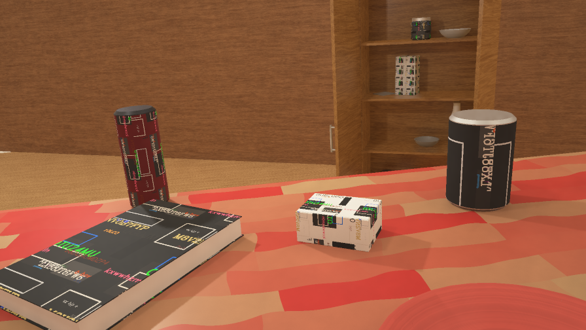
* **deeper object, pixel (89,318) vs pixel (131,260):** pixel (131,260)
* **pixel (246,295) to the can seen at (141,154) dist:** 27.3 cm
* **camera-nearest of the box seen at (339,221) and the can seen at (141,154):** the box
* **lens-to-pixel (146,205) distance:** 55.5 cm
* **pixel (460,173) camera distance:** 53.0 cm
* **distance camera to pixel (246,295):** 39.7 cm
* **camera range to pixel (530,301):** 33.4 cm
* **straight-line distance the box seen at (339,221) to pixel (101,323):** 23.5 cm
